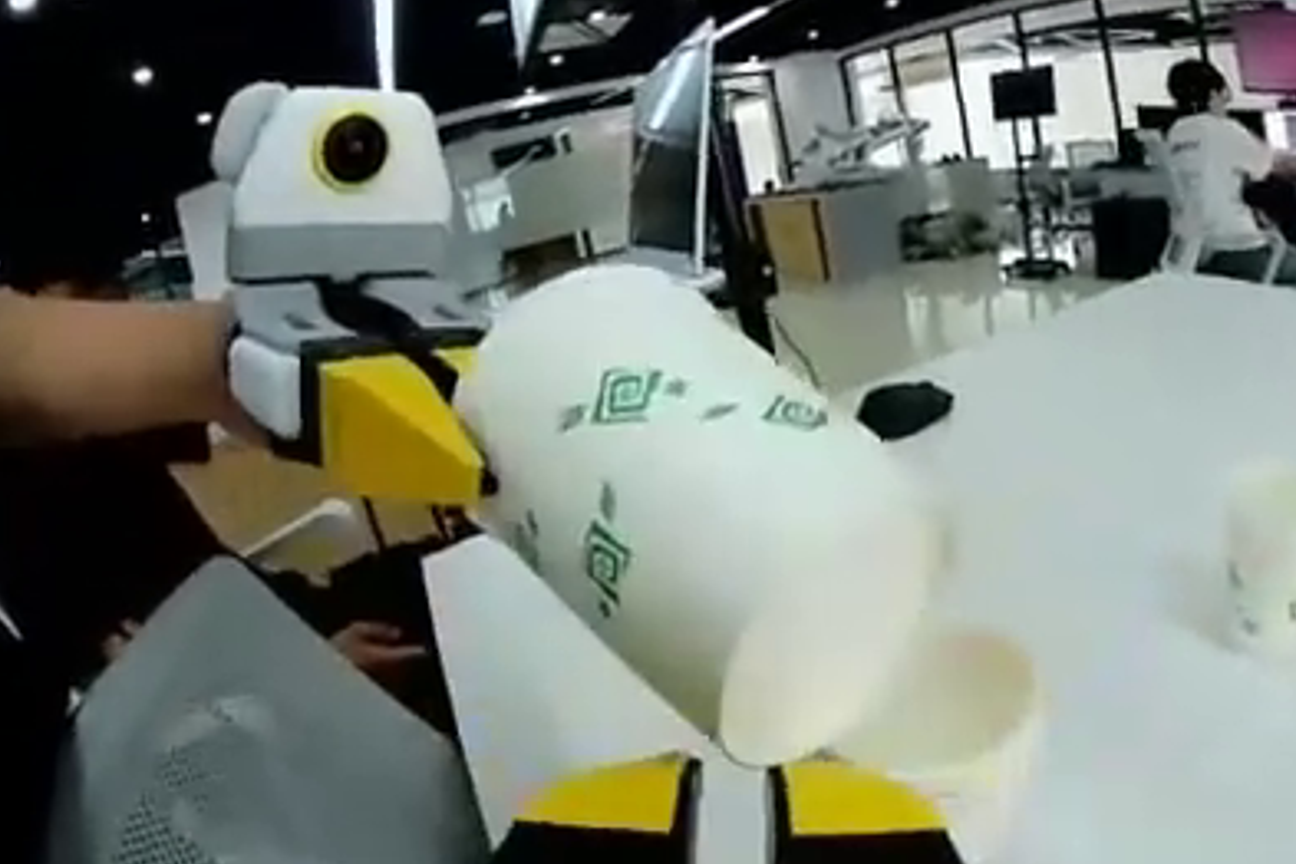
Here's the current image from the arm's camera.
Is the black mouse at a smaller or larger distance from the camera than the paper cup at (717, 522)? Say closer or farther.
farther
The paper cup wider than 7 centimetres?
no
Should the black mouse be moved right or left so that it lands in the horizontal middle of the photo?
left
